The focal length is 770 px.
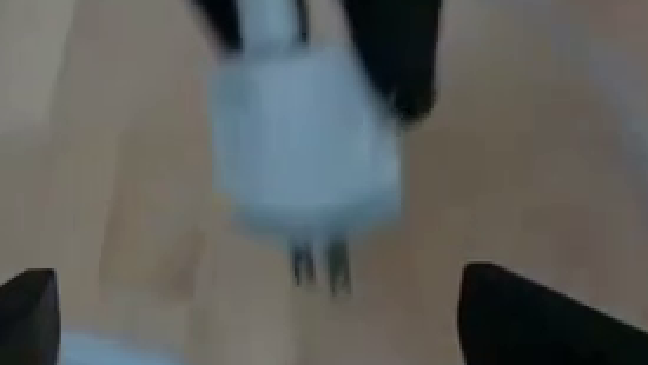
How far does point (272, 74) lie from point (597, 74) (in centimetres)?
18.0

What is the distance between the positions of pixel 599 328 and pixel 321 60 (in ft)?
0.232

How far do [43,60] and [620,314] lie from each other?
0.861ft

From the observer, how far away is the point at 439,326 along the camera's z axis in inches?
10.61

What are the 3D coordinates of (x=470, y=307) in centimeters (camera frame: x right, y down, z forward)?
(1.9, 1.6, 10.6)

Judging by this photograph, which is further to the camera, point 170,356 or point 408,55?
point 170,356

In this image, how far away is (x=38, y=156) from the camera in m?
0.332

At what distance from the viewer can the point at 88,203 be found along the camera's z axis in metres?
0.318

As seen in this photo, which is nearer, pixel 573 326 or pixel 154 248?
pixel 573 326

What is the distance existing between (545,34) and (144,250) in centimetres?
17.2

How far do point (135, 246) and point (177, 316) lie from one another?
3.6 centimetres

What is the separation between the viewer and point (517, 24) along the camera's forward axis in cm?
30.0

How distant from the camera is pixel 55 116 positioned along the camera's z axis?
1.108 ft

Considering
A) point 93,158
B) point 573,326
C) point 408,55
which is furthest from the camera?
point 93,158

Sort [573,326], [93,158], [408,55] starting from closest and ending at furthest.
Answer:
[573,326] → [408,55] → [93,158]

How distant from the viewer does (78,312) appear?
0.302m

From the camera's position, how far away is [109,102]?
33.3cm

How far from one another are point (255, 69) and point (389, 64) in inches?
0.94

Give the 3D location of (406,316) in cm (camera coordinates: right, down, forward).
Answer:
(2.7, 4.6, 27.3)

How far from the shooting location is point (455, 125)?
0.292m

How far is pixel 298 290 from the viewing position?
285mm

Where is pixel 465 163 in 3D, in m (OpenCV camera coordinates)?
(0.049, -0.007, 0.287)
